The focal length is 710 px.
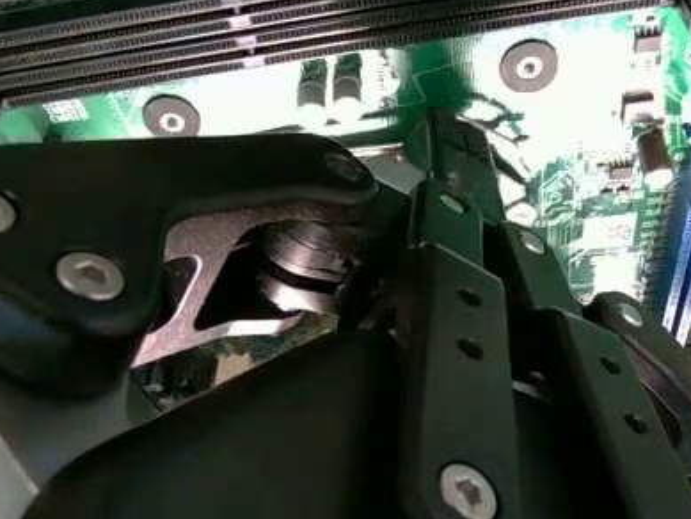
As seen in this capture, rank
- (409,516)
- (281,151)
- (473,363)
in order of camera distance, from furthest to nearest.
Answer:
(281,151) > (473,363) > (409,516)

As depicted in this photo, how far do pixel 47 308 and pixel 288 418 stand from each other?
0.027 metres

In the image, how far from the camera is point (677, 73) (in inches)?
5.56

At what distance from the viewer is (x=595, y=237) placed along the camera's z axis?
0.579 ft

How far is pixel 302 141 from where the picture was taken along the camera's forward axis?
0.121 meters

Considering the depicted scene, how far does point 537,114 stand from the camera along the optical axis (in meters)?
0.150

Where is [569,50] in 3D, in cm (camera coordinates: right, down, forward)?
(4.4, -4.1, 13.9)

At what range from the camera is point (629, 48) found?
5.41 inches

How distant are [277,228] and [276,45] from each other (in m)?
0.037

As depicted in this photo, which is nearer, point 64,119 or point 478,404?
point 478,404

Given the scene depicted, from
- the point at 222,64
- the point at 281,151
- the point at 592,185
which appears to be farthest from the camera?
the point at 592,185

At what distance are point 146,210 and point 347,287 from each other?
0.042 m

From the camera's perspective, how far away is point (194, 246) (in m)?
0.100

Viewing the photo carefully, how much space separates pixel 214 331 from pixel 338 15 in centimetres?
6.1

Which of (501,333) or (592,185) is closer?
(501,333)

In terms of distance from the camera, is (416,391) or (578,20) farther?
(578,20)

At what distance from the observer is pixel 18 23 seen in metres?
0.134

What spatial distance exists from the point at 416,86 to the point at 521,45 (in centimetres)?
2.2

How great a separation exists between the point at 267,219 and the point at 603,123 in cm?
8.3

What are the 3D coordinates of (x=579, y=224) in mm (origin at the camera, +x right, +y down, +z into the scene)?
(59, -9, 174)

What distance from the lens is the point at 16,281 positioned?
2.92 inches

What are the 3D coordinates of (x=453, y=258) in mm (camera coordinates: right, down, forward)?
(16, 0, 106)

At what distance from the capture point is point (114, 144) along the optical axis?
9.8cm
